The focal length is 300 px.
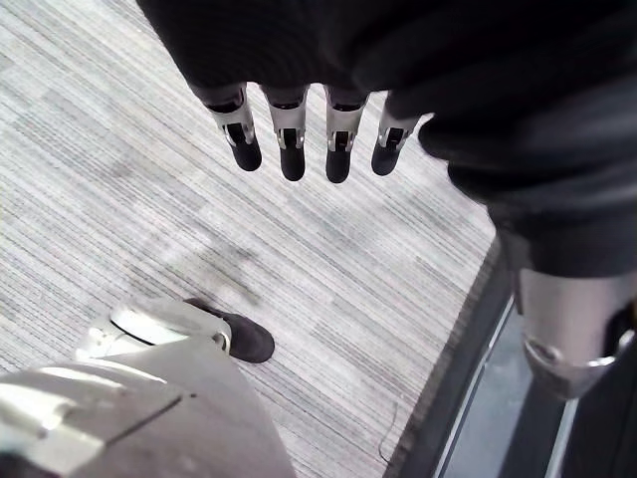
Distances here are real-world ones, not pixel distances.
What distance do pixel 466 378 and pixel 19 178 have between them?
2.671ft

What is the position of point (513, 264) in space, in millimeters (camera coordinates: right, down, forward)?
(49, 5, 80)

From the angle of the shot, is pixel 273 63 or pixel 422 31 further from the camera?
pixel 273 63

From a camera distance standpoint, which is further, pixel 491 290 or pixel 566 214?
pixel 491 290

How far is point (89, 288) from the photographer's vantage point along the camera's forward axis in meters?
0.497

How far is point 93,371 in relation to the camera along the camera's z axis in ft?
0.513

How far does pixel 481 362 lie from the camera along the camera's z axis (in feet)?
1.645

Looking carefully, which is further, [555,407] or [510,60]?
[555,407]

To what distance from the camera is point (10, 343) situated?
1.499ft

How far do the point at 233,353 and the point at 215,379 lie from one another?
0.319m

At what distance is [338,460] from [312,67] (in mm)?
619

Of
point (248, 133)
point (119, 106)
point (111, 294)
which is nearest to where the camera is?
point (248, 133)

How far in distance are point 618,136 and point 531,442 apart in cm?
62.9

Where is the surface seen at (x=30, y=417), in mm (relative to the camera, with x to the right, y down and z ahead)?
(-116, 67, 116)

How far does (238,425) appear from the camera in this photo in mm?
170

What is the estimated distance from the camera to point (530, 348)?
0.308 feet

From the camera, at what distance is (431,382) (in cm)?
58.9

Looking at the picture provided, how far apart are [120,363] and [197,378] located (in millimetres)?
44

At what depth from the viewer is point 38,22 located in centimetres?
53.5

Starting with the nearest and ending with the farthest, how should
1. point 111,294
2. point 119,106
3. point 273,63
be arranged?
1. point 273,63
2. point 111,294
3. point 119,106

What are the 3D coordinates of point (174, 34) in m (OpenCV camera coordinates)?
(-0.035, -0.049, 0.070)

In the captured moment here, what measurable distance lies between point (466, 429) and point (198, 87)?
1.855ft

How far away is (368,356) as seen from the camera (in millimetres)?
577
